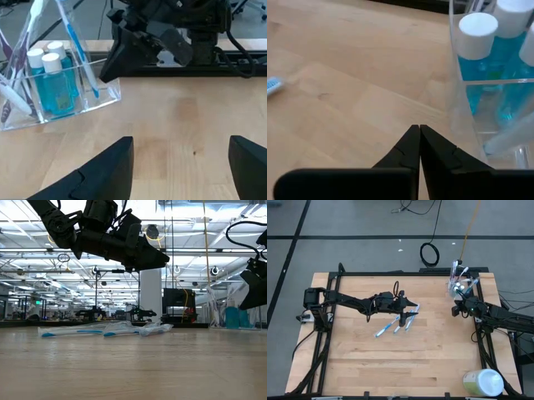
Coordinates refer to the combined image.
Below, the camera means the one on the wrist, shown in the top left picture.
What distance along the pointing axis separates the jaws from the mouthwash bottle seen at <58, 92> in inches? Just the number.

10.5

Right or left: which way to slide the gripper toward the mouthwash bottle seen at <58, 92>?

left

